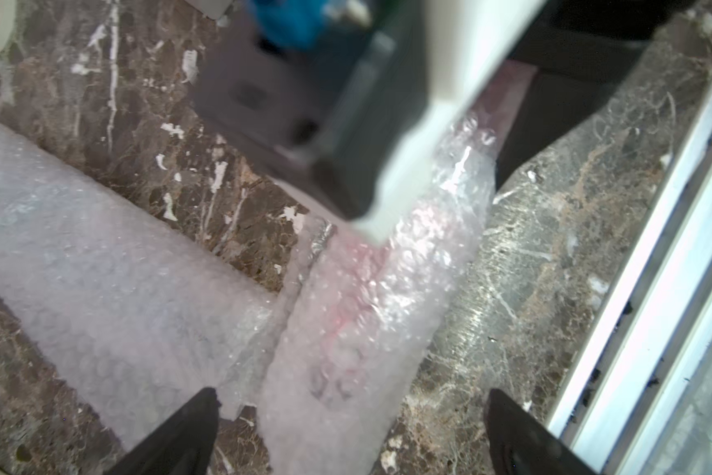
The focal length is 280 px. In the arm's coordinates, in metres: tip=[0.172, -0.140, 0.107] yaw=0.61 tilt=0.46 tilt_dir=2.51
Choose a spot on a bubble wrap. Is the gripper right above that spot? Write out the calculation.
Bubble wrap: at (146, 319)
Going straight down, the gripper lands at: (372, 316)
Error right in the image ≈ -0.127 m
Error up in the image ≈ 0.009 m
Image right, in the arm's axes = (cos(yaw), sin(yaw)) = (cos(0.61), sin(0.61)) = (0.820, 0.573)
Image up, in the arm's axes = (-sin(yaw), cos(yaw)) = (-0.573, 0.820)
Move = error right · image right + error up · image up = -0.127 · (0.820, 0.573) + 0.009 · (-0.573, 0.820) = (-0.109, -0.065) m
Target = tip + move = (0.172, -0.140) + (-0.109, -0.065) = (0.063, -0.205) m
Distance to move = √((-0.109)² + (-0.065)²) = 0.127 m
Lined up (within 0.02 m)? 0.127 ≥ 0.02, so no
